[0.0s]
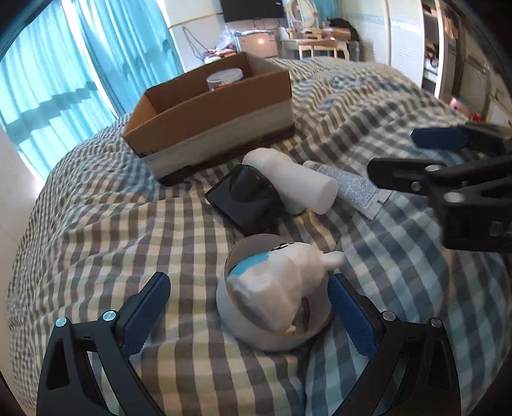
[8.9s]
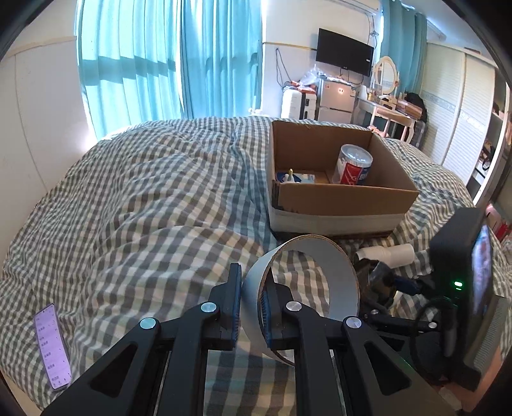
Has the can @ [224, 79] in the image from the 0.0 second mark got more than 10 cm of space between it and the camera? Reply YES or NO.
YES

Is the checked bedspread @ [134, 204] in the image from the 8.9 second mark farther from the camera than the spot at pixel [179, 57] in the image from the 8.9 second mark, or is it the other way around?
The spot at pixel [179, 57] in the image from the 8.9 second mark

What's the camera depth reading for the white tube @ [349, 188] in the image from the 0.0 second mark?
Roughly 16.0 cm

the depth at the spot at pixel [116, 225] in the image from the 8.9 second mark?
Roughly 22.0 cm

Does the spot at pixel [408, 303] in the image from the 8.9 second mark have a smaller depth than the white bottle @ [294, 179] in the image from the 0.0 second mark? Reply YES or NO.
NO

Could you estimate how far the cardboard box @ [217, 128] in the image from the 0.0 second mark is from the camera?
Roughly 22.3 cm

